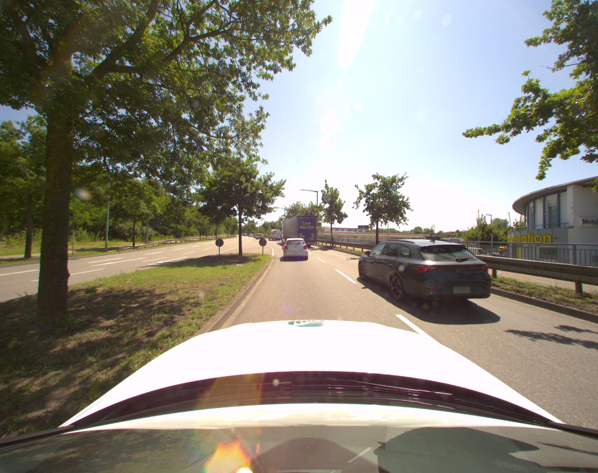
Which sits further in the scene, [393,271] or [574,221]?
[574,221]

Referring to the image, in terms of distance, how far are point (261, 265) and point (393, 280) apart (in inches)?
257

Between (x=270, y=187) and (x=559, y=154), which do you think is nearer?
(x=559, y=154)

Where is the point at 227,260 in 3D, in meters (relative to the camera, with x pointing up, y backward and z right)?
(-1.57, -14.07, -4.78)

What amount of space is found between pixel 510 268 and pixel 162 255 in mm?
22527

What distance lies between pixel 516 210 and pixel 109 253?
39.6 m

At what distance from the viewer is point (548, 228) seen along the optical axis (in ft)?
52.4

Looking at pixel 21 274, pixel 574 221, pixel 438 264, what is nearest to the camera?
pixel 438 264

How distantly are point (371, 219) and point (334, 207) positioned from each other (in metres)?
11.2

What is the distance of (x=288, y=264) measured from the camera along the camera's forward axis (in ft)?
40.9

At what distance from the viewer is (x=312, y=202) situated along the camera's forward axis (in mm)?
42251

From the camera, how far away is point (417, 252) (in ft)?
15.8

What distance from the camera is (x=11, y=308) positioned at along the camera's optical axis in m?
4.42

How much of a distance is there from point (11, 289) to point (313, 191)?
3190 centimetres

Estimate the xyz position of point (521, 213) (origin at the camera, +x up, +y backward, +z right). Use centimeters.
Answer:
(225, -2337, 2282)

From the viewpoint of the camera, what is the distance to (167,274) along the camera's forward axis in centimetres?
871

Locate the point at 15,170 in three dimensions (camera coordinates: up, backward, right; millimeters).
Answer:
(3902, -13767, -17699)

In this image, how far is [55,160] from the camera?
343 cm

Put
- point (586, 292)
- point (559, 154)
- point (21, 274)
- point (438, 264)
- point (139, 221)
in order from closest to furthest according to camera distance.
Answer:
point (438, 264)
point (586, 292)
point (559, 154)
point (21, 274)
point (139, 221)

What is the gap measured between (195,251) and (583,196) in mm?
31846

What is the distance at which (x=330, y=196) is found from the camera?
94.8 feet

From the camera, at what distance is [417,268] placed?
4631 mm
